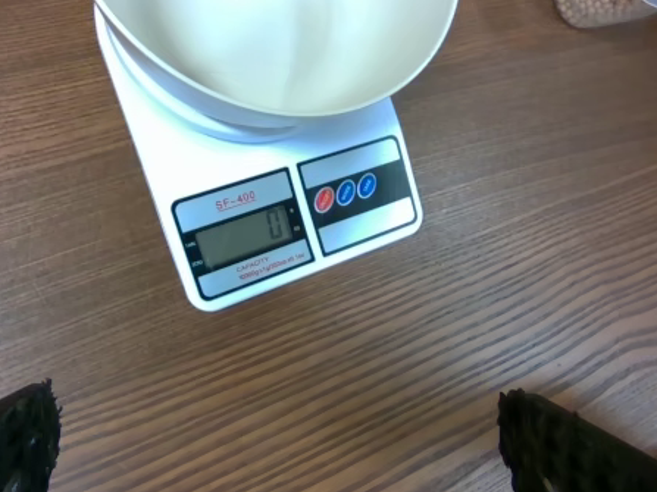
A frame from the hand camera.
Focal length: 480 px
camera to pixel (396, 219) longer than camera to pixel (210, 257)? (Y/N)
Y
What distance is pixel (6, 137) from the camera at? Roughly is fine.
about 230 mm
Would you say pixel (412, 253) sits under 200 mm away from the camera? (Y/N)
N
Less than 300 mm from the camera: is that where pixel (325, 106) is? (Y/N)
Y
